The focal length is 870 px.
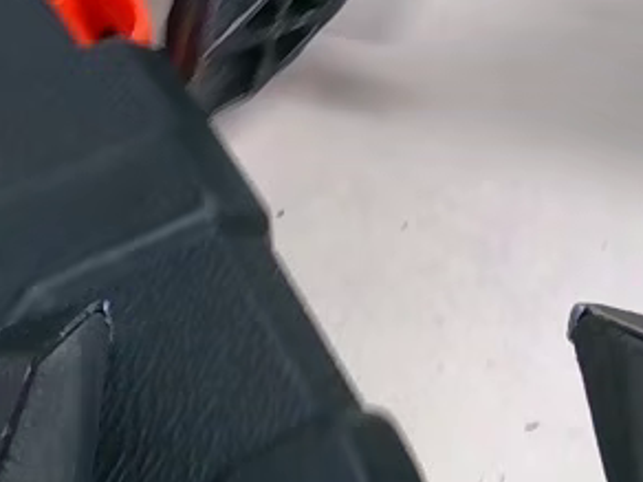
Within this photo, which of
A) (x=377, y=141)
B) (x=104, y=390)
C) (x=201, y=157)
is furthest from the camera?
(x=377, y=141)

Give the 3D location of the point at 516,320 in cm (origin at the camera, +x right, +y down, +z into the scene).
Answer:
(3.6, 1.5, 16.5)

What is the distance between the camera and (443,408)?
150 millimetres

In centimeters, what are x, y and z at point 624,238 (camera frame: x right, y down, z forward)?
(6.1, 0.0, 17.9)

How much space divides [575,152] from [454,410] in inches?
2.77

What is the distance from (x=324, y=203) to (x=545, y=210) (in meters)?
0.046

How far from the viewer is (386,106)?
0.623ft

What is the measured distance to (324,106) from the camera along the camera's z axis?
7.39 inches

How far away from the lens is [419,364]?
0.508 feet

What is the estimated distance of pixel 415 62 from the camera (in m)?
0.199

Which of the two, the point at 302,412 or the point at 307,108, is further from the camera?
the point at 307,108

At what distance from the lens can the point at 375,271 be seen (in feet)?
0.544

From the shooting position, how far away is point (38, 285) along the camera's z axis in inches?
4.61

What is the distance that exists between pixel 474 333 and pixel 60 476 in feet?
0.314

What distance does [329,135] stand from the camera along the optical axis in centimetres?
18.3

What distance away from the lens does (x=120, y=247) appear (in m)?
0.124

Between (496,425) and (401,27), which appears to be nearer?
(496,425)

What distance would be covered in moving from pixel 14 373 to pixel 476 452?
0.296 ft

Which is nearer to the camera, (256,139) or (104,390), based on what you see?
(104,390)

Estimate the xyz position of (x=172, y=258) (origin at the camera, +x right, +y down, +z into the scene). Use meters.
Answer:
(-0.022, 0.003, 0.126)

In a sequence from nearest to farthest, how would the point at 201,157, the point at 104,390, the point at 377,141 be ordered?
1. the point at 104,390
2. the point at 201,157
3. the point at 377,141

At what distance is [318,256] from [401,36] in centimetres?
6.5
